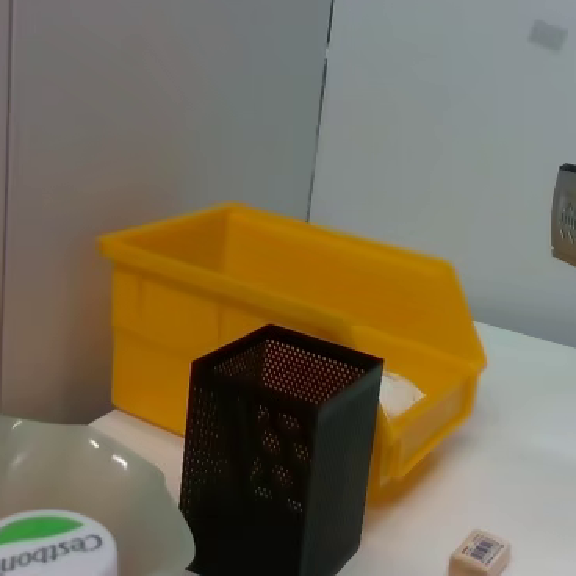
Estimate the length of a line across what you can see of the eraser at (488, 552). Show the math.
Actual size ~ 3.0 cm
Opposite edges: (454, 552), (509, 552)
Size in the image = 509 - 454 = 55 px
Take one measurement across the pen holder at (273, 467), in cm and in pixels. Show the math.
Actual size ~ 9.5 cm
Opposite edges: (185, 445), (370, 462)
Size in the image = sqrt((370 - 185)**2 + (462 - 445)**2) = 186 px
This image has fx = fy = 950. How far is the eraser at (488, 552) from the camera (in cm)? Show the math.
Distance = focal length * actual size / size in the image = 950 * 3.0 / 55 = 51.8 cm
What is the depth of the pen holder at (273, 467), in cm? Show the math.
Distance = focal length * actual size / size in the image = 950 * 9.5 / 186 = 48.5 cm
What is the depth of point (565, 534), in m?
0.549
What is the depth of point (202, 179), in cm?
74.3
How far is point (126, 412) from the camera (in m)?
0.626
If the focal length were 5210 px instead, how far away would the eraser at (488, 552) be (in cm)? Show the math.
Distance = focal length * actual size / size in the image = 5210 * 3.0 / 55 = 284.2 cm
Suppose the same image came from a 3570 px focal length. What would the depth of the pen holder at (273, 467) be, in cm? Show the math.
Distance = focal length * actual size / size in the image = 3570 * 9.5 / 186 = 182.3 cm
